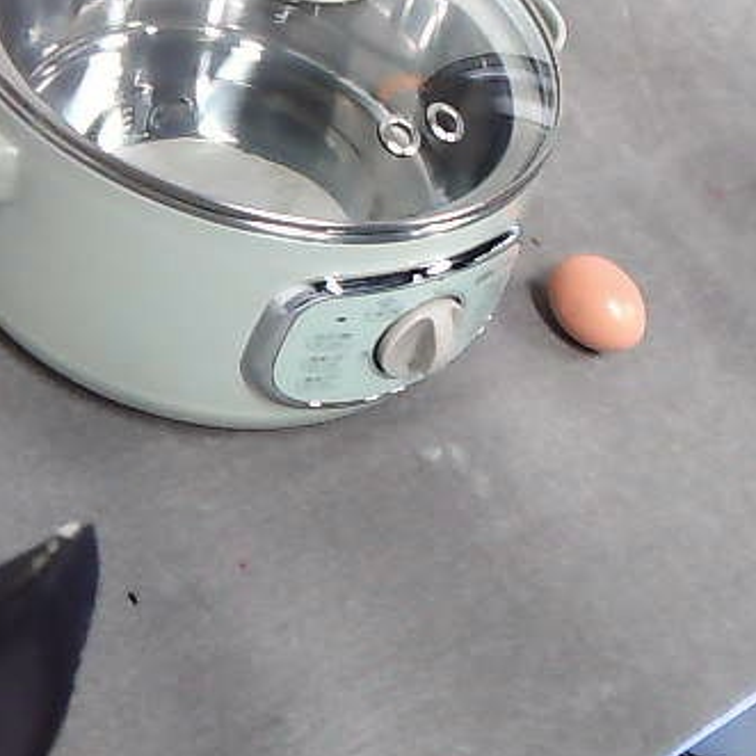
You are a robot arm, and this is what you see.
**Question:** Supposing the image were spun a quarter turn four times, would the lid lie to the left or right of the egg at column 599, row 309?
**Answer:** left

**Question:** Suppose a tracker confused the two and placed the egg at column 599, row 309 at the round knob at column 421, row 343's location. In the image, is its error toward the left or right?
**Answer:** left

